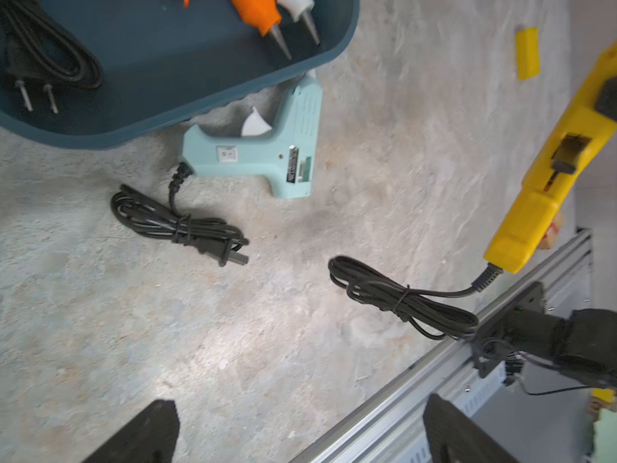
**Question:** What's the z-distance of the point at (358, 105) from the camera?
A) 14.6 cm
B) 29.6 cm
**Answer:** B

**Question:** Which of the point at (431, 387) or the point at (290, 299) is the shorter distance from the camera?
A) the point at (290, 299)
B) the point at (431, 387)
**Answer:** A

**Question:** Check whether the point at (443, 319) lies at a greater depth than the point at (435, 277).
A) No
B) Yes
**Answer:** A

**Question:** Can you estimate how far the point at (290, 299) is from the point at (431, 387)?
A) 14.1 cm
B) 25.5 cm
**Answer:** B

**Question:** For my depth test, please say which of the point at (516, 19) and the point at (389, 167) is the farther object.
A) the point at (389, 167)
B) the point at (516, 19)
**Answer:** B

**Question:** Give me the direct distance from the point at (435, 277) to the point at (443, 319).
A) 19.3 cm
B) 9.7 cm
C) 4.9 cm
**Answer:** A

